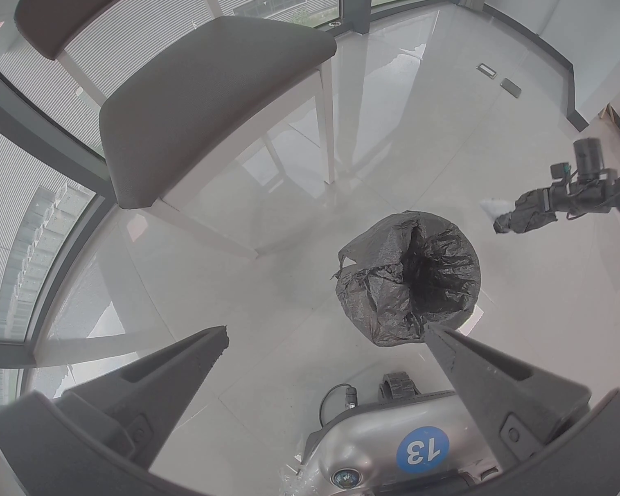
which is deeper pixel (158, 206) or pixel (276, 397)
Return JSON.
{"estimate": "pixel (276, 397)"}
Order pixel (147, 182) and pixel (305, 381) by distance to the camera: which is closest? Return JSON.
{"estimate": "pixel (147, 182)"}
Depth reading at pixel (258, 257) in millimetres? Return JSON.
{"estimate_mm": 624}
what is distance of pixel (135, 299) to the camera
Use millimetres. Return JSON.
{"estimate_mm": 639}
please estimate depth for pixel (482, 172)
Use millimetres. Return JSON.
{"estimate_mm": 598}
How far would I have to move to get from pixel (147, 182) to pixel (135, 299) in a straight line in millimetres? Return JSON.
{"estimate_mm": 689}
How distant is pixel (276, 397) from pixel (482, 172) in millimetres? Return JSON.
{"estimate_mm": 1003}
